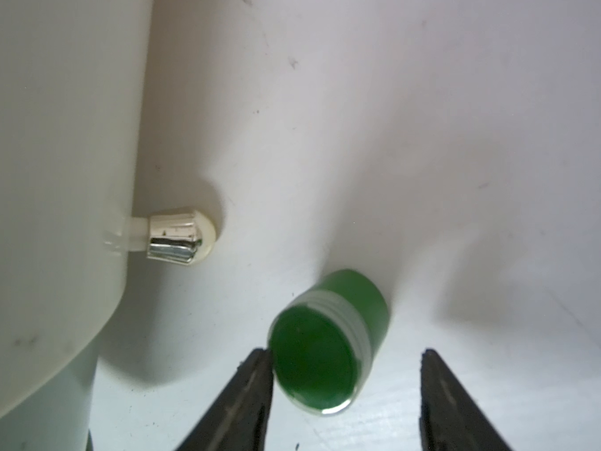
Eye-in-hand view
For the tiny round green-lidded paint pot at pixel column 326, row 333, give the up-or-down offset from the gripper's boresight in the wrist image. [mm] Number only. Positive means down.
-14
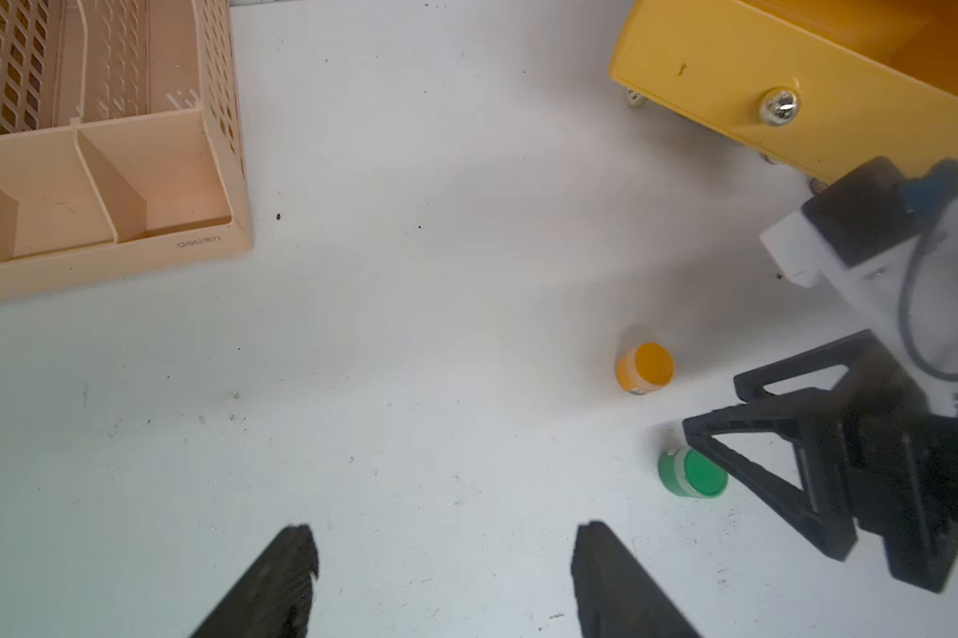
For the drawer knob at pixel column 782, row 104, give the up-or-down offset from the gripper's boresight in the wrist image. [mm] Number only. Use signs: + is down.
-58
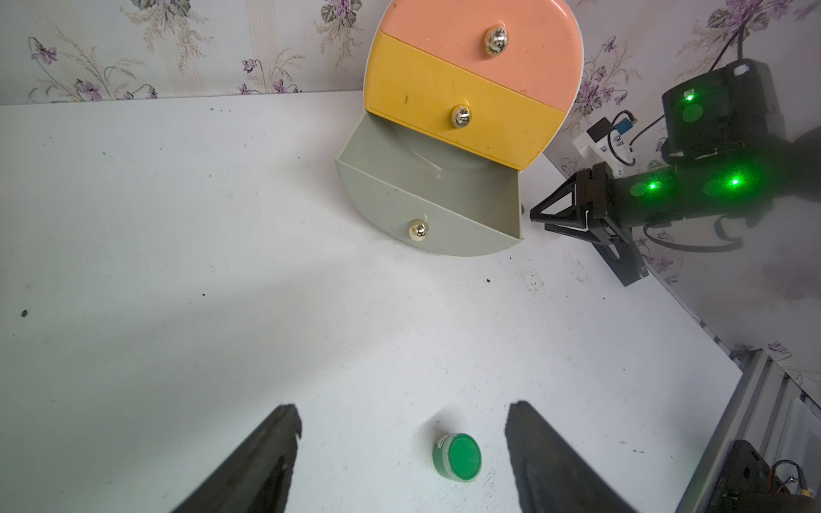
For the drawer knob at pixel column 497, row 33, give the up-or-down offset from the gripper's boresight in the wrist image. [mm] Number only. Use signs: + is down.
-137
